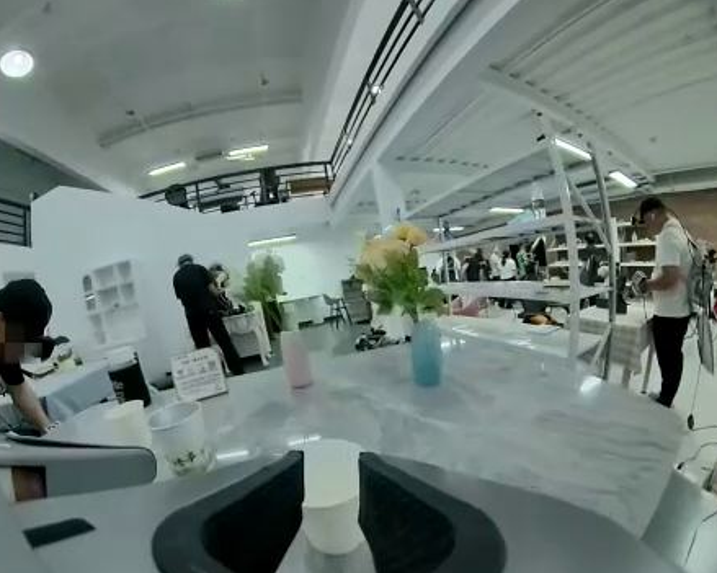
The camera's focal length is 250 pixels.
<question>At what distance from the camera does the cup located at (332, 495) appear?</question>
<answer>12.5 centimeters</answer>
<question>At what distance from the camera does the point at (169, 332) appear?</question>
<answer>279.4 centimeters</answer>
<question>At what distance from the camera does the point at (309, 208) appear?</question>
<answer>502.2 centimeters</answer>
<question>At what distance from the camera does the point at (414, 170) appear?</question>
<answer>352.2 centimeters</answer>
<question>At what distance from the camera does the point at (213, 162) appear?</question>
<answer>537.9 centimeters</answer>
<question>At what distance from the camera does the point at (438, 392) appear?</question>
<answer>39.0 centimeters</answer>
